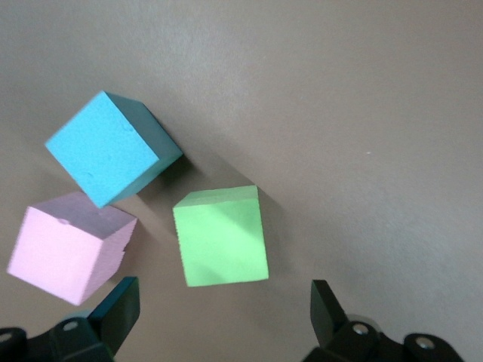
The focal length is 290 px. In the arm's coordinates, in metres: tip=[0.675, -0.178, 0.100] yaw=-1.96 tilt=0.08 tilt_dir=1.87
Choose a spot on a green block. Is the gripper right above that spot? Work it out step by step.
Green block: pixel (220, 236)
Spot straight below the gripper: (233, 263)
Offset right in the picture ≈ -0.008 m
Offset up in the picture ≈ 0.019 m
Picture right, in the arm's axes = (cos(yaw), sin(yaw)) = (cos(-1.96), sin(-1.96)) = (-0.379, -0.925)
Picture up, in the arm's axes = (-sin(yaw), cos(yaw)) = (0.925, -0.379)
Move = offset right × picture right + offset up × picture up = -0.008 × (-0.379, -0.925) + 0.019 × (0.925, -0.379) = (0.021, 0.000) m
Target = tip + move = (0.675, -0.178) + (0.021, 0.000) = (0.696, -0.178) m
Distance to move = √(0.021² + 0.000²) = 0.021 m
Lined up (within 0.02 m)? 0.021 ≥ 0.02, so no
